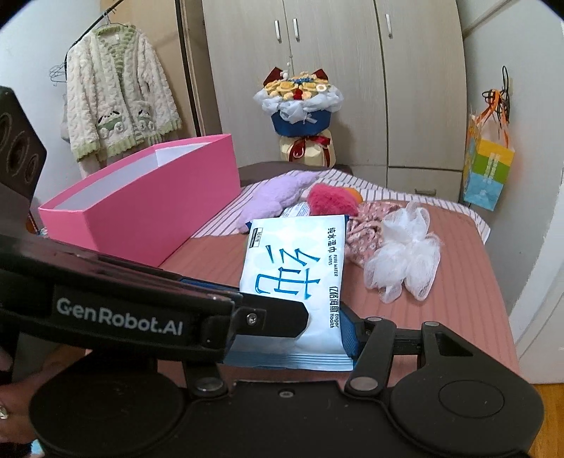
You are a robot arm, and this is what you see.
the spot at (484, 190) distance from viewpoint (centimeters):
53.2
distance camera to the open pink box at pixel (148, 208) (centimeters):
26.6
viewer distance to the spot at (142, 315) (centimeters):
6.1
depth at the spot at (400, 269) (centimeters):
19.0
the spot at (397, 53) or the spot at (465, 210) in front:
spot at (465, 210)
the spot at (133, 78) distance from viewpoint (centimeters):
84.2
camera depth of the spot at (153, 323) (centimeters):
6.3
